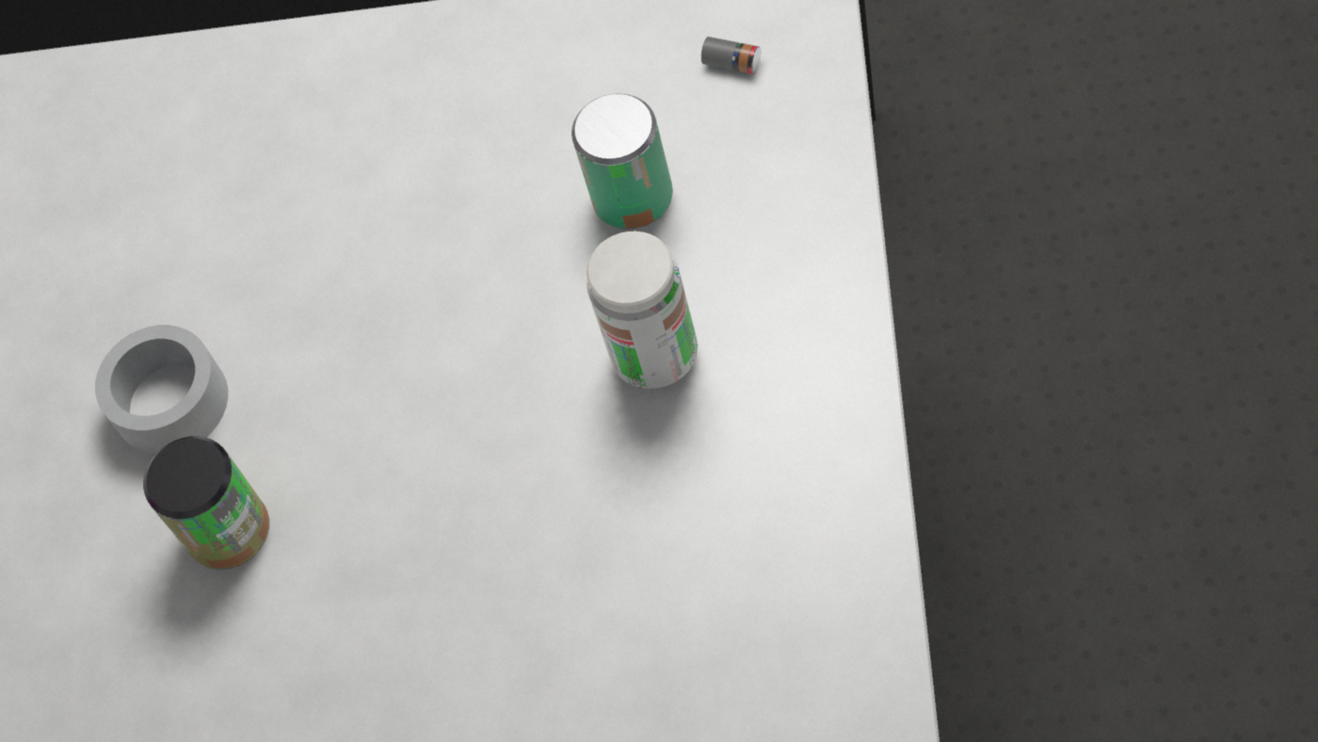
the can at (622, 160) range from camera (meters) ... 1.81
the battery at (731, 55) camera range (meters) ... 1.95
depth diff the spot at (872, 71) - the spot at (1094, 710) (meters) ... 0.45
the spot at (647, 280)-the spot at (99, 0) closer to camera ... spot at (647, 280)
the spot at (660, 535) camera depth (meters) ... 1.76
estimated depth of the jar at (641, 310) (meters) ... 1.71
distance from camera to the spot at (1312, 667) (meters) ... 2.31
